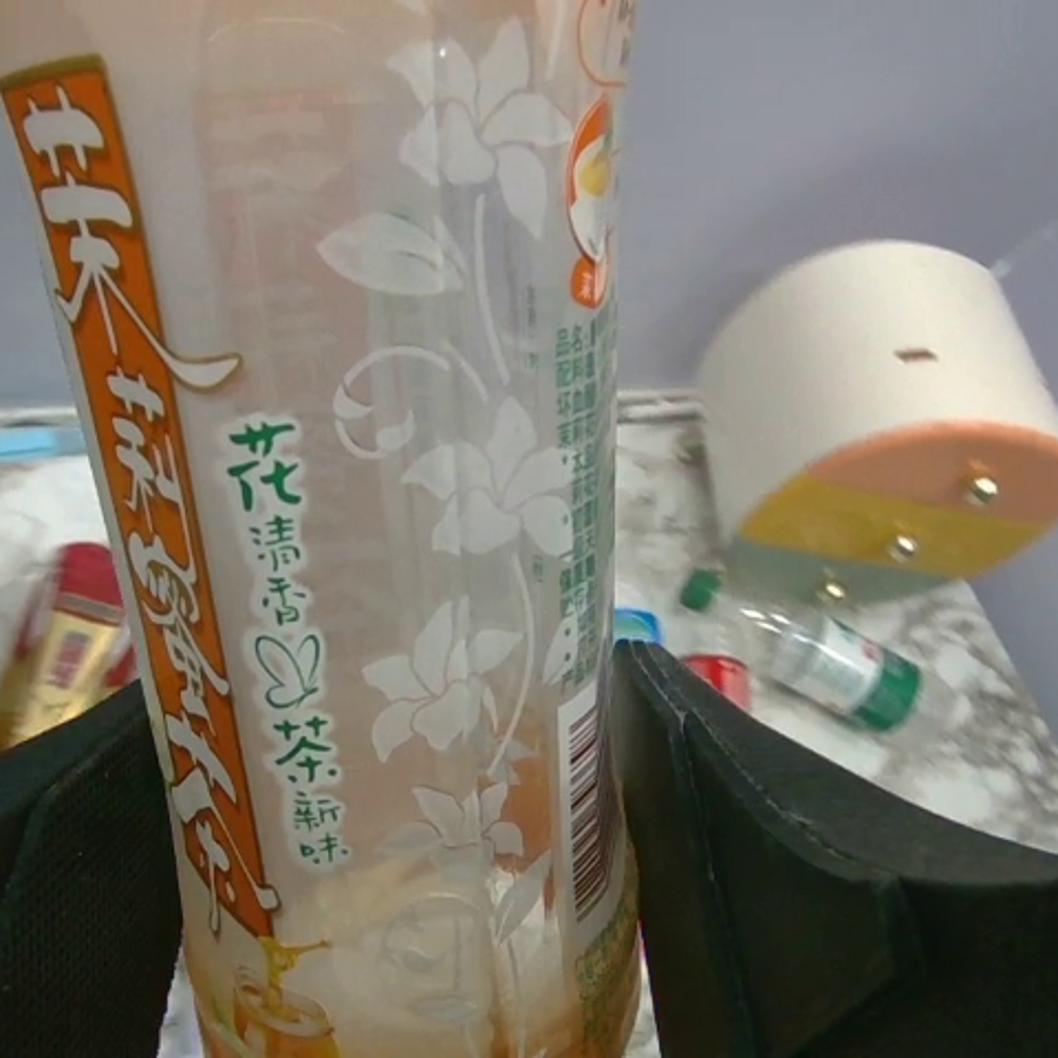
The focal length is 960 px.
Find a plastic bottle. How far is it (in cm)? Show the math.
Position in the image: (856, 677)
Edges: (685, 581), (911, 711)
Span in pixels = √((911 - 685)² + (711 - 581)²) = 261 px
True span ≈ 19.6 cm
Distance = focal length × true span / span in pixels = 960 × 19.6 / 261 = 72.1 cm
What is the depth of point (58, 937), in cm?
8.6
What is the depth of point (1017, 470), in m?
0.622
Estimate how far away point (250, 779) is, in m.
0.088
